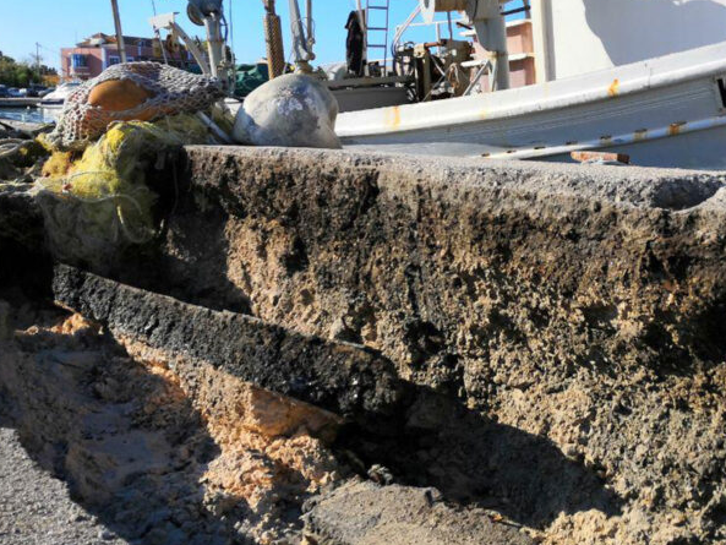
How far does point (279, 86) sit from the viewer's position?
497 centimetres

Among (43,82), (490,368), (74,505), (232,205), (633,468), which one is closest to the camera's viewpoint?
(74,505)

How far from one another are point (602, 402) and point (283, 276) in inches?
65.7

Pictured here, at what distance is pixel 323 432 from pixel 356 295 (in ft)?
1.76

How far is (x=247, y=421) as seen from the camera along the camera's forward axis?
9.80 feet

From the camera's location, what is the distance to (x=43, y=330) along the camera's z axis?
410 centimetres

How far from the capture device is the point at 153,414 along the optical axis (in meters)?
3.31

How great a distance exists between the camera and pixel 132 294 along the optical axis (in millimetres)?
3858

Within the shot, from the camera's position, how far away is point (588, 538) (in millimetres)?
2295

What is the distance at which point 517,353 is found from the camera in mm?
2584

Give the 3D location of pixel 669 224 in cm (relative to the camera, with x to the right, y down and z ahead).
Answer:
(70, -11, 200)

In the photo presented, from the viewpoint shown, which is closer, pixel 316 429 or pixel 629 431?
pixel 629 431

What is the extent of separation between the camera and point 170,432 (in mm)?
3180

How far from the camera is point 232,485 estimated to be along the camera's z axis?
107 inches

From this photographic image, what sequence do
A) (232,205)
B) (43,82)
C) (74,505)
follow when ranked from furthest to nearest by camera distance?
(43,82) → (232,205) → (74,505)

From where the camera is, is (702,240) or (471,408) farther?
(471,408)

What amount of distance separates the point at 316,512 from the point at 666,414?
0.98 m

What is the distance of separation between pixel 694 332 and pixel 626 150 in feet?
18.1

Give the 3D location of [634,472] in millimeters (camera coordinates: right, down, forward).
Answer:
(687, 505, 2225)

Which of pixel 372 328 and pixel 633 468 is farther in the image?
pixel 372 328

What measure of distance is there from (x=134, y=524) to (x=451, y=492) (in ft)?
2.91

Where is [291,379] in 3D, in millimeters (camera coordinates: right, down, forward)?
(-221, 337, 2889)

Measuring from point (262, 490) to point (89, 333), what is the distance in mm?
1654
